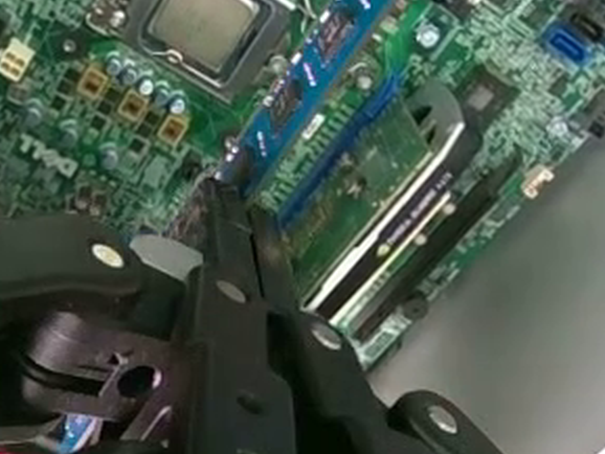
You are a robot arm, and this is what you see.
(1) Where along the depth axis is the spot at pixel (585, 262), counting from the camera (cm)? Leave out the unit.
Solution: 33
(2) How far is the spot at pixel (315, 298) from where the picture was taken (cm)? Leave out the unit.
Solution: 30
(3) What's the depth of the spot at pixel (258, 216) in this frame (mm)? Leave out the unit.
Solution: 162
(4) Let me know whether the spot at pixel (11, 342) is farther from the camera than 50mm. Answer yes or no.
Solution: Yes.
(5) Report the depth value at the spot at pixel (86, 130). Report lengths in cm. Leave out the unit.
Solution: 34
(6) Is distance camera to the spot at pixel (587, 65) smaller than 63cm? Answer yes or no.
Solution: Yes.
